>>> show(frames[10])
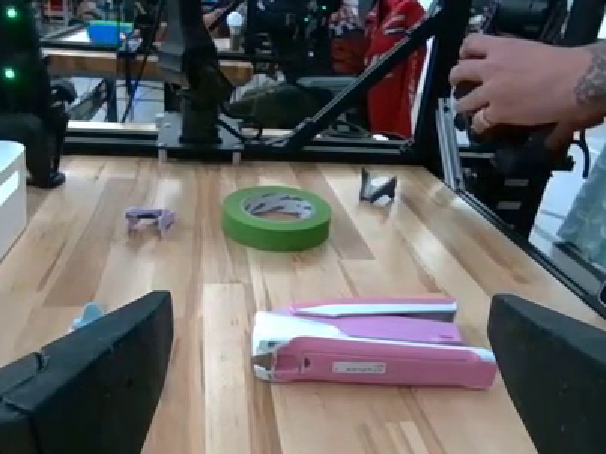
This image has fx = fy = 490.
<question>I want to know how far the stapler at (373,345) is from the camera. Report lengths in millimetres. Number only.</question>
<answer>331</answer>
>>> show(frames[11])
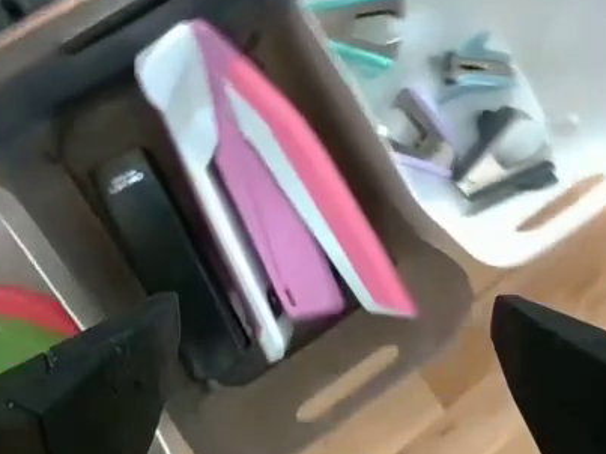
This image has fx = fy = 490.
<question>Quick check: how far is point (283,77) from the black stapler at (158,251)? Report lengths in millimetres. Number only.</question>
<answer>115</answer>
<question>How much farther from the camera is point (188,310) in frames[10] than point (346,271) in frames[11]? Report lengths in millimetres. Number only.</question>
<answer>174</answer>
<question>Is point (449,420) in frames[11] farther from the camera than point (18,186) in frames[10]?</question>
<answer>No</answer>
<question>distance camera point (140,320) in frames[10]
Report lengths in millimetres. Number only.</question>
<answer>85</answer>
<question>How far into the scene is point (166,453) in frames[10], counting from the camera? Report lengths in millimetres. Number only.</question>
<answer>274</answer>
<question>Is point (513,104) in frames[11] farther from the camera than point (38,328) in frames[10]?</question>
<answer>No</answer>
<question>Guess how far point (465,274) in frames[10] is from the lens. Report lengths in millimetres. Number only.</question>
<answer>503</answer>
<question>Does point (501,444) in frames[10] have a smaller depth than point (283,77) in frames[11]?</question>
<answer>No</answer>
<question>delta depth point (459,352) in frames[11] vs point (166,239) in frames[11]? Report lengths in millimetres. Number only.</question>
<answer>86</answer>
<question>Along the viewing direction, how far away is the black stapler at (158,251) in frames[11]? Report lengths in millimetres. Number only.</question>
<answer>215</answer>
